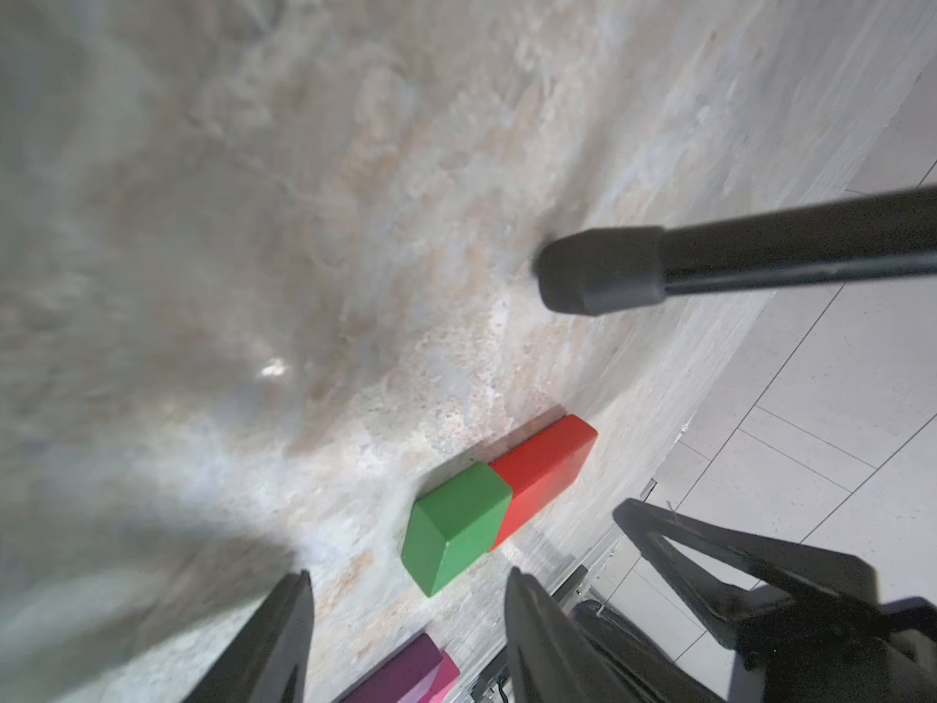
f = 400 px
### How far is the green block near (x=453, y=528) beyond where the jaws currently end, along the gripper axis? In cm, please. Tell me briefly.
Approximately 1.8 centimetres.

### Left of the end effector or right of it, where's the green block near (x=453, y=528)? Tell me briefly.
The green block near (x=453, y=528)? right.

